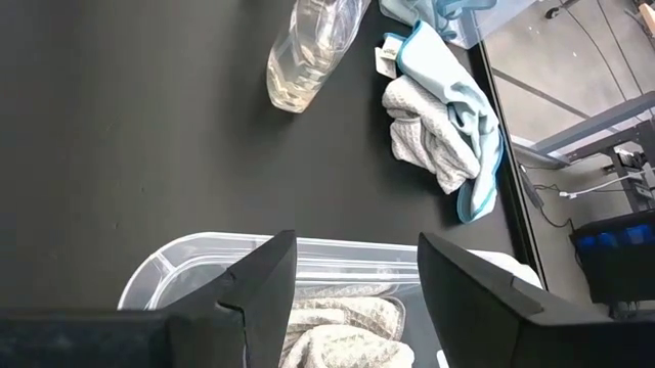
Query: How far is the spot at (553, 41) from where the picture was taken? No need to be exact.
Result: 128 inches
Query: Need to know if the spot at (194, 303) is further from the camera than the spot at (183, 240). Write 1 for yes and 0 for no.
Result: 0
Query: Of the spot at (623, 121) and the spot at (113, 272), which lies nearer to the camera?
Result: the spot at (113, 272)
